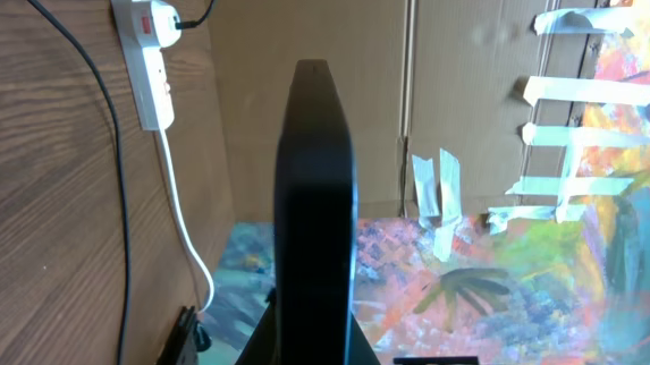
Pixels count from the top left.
Q1. Say the depth of the spot at pixel [109, 130]. Roughly is fine.
A1. ~39 centimetres

Q2. Work out how far the spot at pixel [149, 113] is from the camera's viewpoint. Roughly is fine.
A2. ~46 centimetres

Q3. As seen in the photo, which lies farther from the camera: the spot at pixel [436, 187] or the spot at pixel [59, 179]?
A3. the spot at pixel [436, 187]

Q4. Which has the larger distance to the camera, the spot at pixel [212, 171] or the spot at pixel [236, 316]?
A4. the spot at pixel [236, 316]

Q5. Can you tell how far the spot at pixel [204, 132] is from the camera? Roughly is fine.
A5. ~73 centimetres

